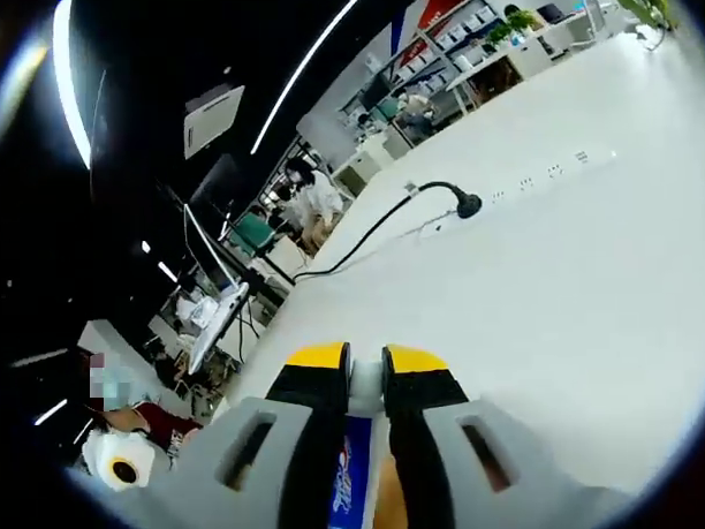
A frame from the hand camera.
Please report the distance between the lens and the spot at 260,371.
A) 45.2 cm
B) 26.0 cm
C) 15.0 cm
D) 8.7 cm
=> A)
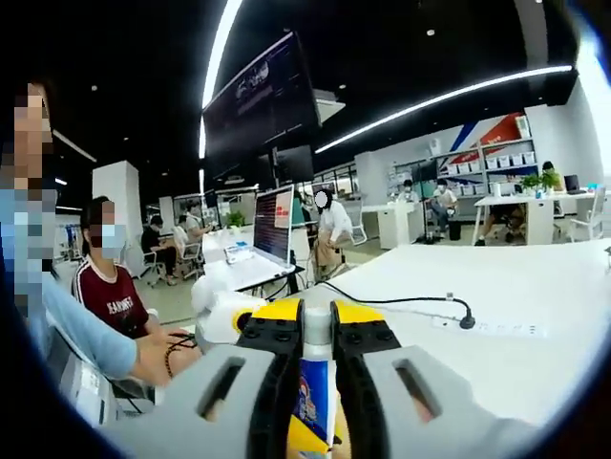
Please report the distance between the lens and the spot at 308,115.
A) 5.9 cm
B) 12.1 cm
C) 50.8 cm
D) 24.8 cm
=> C)
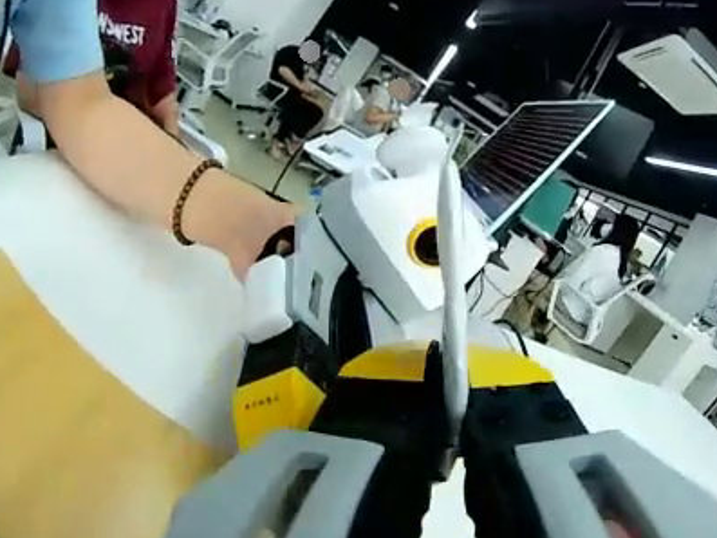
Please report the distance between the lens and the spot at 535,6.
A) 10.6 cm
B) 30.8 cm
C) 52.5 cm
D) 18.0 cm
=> C)
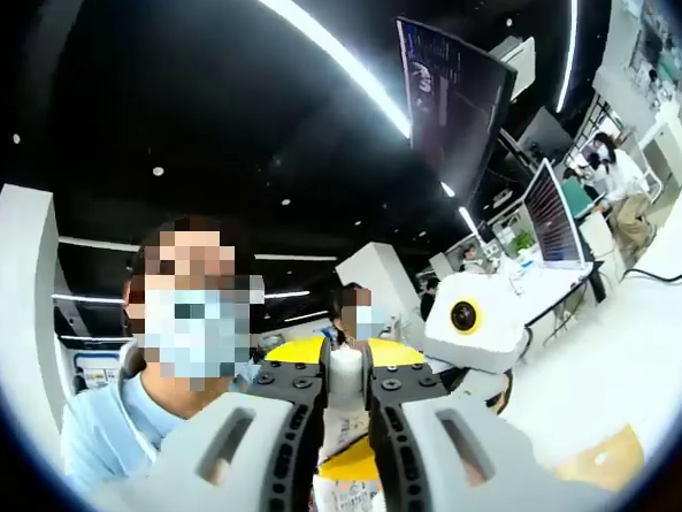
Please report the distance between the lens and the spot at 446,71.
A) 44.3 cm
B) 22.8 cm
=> A)
